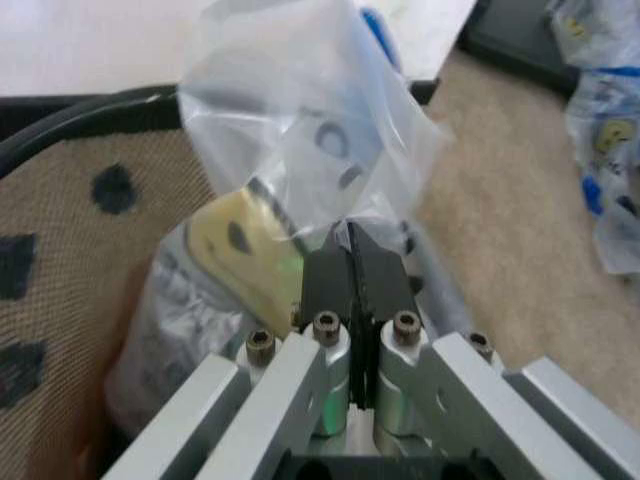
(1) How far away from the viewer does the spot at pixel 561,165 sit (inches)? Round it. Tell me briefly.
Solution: Looking through the camera, the spot at pixel 561,165 is about 32 inches away.
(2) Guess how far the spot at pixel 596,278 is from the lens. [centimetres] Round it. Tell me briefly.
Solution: Along the camera's viewing axis, the spot at pixel 596,278 is 65 centimetres out.
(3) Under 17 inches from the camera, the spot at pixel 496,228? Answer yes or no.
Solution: no
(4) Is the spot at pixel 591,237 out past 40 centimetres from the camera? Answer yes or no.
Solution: yes
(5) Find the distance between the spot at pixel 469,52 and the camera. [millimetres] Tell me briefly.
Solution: From the viewpoint of this photo, the spot at pixel 469,52 is 875 millimetres away.
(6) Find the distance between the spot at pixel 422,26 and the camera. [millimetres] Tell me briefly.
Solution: Relative to the camera, the spot at pixel 422,26 sits at a depth of 574 millimetres.
